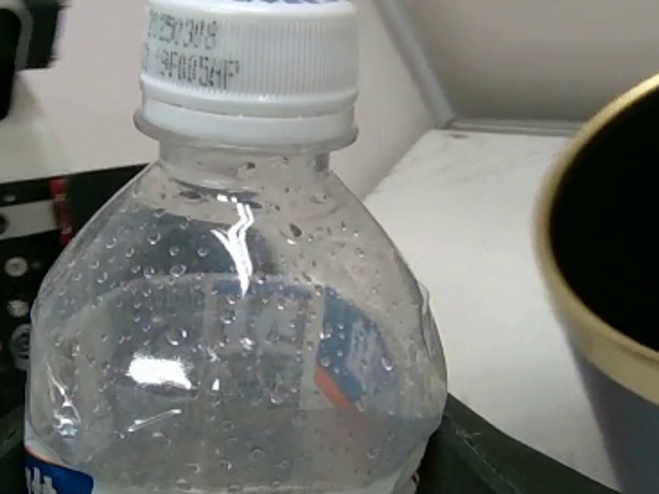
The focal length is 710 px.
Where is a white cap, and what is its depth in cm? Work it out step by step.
Pixel: (243, 65)
Endpoints: (143, 61), (358, 72)
Size in the image = √((358 - 143)² + (72 - 61)²) = 215 px
Physical size ≈ 3.1 cm
Distance = focal length × physical size / size in the image = 710 × 3.1 / 215 = 10.2 cm
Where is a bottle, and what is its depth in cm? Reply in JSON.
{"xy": [236, 403], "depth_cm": 9.2}
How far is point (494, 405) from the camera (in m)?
0.589
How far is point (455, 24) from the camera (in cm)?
86.0
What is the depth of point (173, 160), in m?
0.106
